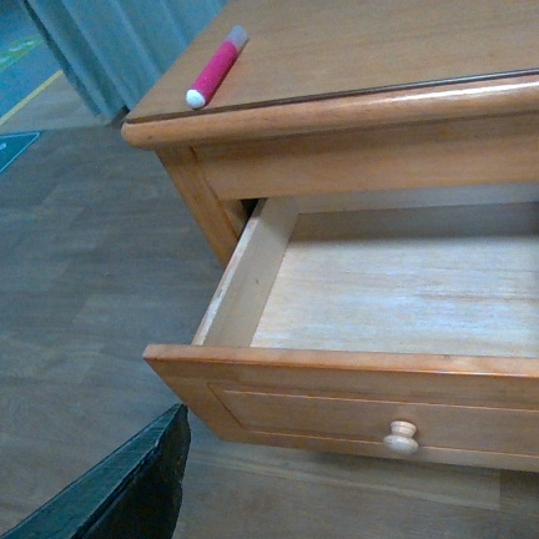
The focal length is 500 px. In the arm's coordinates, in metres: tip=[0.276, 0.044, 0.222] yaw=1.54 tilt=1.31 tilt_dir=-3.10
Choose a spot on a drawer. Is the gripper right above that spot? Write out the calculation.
Drawer: at (318, 404)
Where the gripper would land: below the picture
Gap right in the picture ≈ -0.078 m
Gap up in the picture ≈ 0.143 m
Picture right, in the arm's axes = (cos(yaw), sin(yaw)) = (cos(1.54), sin(1.54)) = (0.031, 1.000)
Picture up, in the arm's axes = (-sin(yaw), cos(yaw)) = (-1.000, 0.031)
Move = gap right × picture right + gap up × picture up = -0.078 × (0.031, 1.000) + 0.143 × (-1.000, 0.031) = (-0.145, -0.074) m
Target = tip + move = (0.276, 0.044) + (-0.145, -0.074) = (0.131, -0.030) m
Length of the move = √((-0.145)² + (-0.074)²) = 0.163 m
Lined up (within 0.02 m)? 0.163 ≥ 0.02, so no
